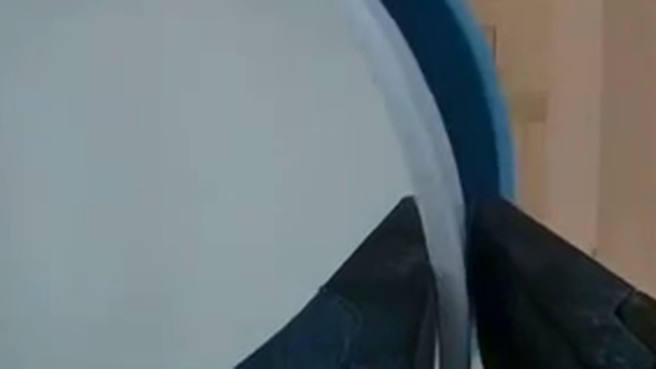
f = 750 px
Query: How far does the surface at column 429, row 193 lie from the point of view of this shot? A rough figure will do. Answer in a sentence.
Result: The photo places the surface at column 429, row 193 at a depth of 9 centimetres.
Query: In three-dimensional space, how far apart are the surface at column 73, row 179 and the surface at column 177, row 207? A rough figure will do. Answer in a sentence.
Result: Going straight from the surface at column 73, row 179 to the surface at column 177, row 207 covers 2 centimetres.
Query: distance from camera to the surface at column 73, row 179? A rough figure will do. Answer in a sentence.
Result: Looking through the camera, the surface at column 73, row 179 is about 16 centimetres away.
